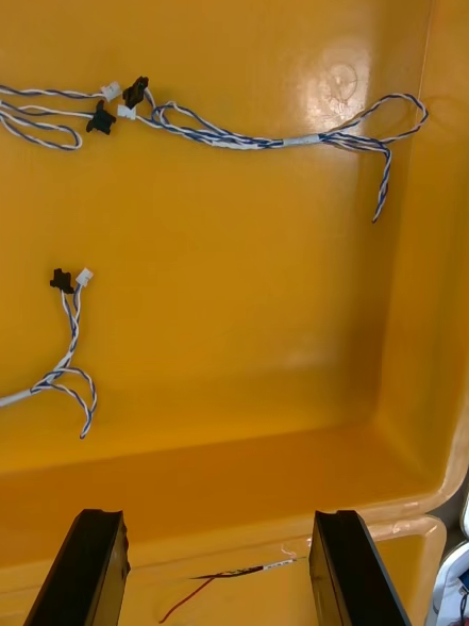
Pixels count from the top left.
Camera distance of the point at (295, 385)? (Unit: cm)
Approx. 27.4 cm.

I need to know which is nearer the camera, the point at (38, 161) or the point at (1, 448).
The point at (38, 161).

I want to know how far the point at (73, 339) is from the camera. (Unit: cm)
Approx. 22.5 cm.

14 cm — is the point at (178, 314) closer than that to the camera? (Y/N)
N.

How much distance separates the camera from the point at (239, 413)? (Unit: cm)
Approx. 27.1 cm.

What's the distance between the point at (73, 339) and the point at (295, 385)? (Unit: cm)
Approx. 14.0 cm.

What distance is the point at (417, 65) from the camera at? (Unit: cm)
Approx. 22.4 cm.

